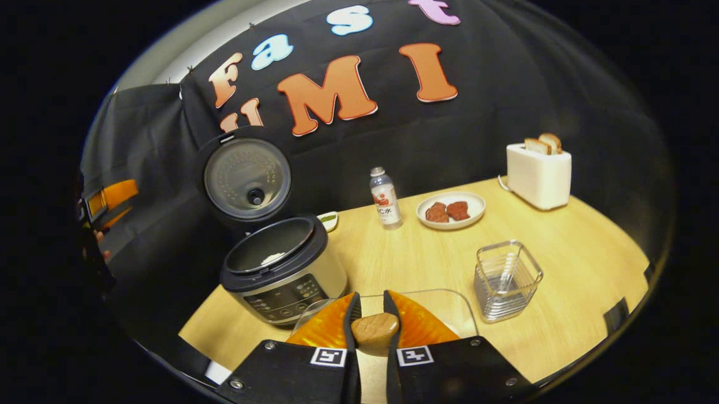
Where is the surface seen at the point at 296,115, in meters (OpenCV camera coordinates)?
(-0.262, -0.401, 0.721)

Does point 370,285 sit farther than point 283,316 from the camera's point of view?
Yes

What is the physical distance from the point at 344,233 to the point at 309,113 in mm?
543

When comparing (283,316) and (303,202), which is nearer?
(283,316)

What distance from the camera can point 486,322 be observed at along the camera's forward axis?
20.1cm

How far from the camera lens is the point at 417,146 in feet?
2.333

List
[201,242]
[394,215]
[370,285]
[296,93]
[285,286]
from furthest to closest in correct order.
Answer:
[201,242], [296,93], [394,215], [370,285], [285,286]

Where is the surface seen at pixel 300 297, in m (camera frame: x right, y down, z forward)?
(-0.093, 0.165, 0.267)

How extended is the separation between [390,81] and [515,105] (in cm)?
52.7

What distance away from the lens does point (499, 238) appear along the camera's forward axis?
380 millimetres

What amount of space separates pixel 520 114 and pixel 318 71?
0.852 m

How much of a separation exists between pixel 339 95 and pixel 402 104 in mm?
239

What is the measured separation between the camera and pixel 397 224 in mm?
583

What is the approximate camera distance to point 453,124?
2.114 feet

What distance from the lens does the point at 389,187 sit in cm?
54.5

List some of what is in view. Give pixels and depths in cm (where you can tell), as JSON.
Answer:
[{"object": "wooden spoon", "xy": [375, 329]}, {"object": "open rice cooker", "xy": [284, 270], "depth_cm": 25.8}]

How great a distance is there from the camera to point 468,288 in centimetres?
28.6

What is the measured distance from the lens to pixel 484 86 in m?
0.540
